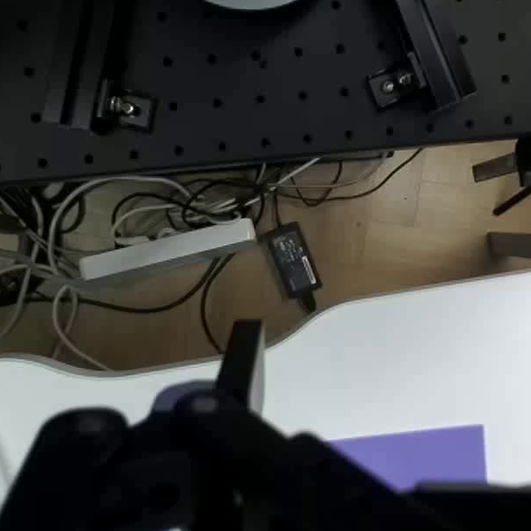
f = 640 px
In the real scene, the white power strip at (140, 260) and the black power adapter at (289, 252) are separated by 10.5 in, point to point.
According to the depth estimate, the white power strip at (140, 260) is 44.2 in from the camera.
